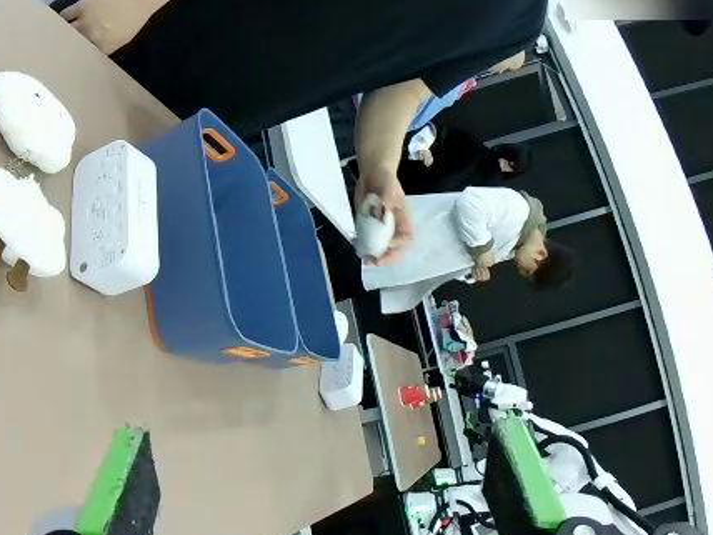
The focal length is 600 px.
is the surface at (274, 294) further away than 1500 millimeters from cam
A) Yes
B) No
B) No
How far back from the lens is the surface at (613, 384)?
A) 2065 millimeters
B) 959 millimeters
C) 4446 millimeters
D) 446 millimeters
C) 4446 millimeters
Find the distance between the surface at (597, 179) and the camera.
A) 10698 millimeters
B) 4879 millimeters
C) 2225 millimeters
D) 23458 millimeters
B) 4879 millimeters
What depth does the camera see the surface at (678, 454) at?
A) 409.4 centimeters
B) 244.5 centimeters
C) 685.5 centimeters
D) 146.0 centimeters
A) 409.4 centimeters
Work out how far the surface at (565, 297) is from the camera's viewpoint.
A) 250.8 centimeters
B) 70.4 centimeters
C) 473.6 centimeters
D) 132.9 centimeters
C) 473.6 centimeters
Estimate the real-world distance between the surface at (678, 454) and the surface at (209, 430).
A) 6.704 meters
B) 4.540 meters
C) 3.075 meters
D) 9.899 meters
B) 4.540 meters
